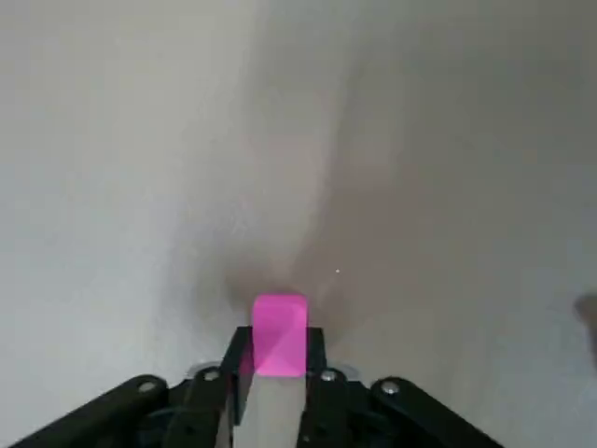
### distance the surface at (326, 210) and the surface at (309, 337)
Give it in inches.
2.1

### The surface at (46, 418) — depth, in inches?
7.1

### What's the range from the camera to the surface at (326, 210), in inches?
6.1

